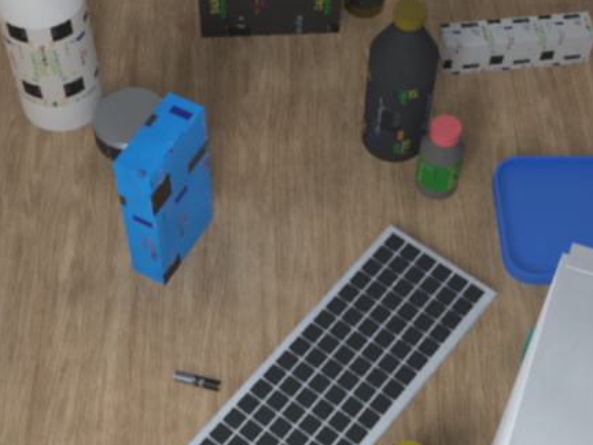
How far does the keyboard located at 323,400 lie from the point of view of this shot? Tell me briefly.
Depth: 106.5 centimetres.
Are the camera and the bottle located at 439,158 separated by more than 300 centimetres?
nope
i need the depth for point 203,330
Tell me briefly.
Depth: 112.4 centimetres.
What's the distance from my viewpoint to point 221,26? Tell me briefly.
Maybe 133.0 centimetres.
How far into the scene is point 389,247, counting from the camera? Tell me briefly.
116.4 centimetres, roughly.
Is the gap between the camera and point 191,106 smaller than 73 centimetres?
nope
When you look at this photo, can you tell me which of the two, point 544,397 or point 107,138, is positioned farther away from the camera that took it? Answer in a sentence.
Point 107,138 is deeper.
